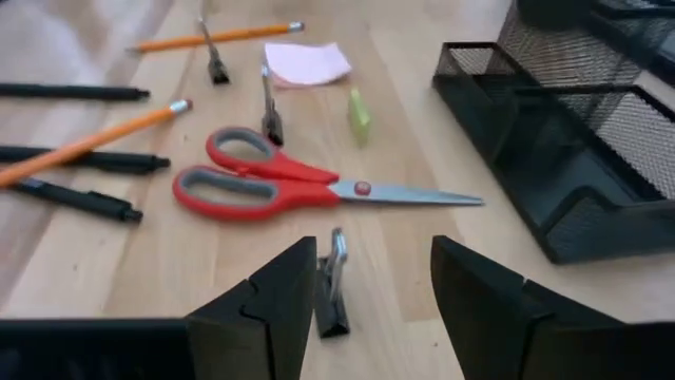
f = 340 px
In the camera image, if the gripper moves a little to the left, is it moving toward or away from the red-handled scissors @ (x=285, y=185)?
toward
If you read the image row by row starting at the bottom edge, which of the red-handled scissors @ (x=285, y=185) or the small black binder clip @ (x=334, y=285) comes up first?
the small black binder clip
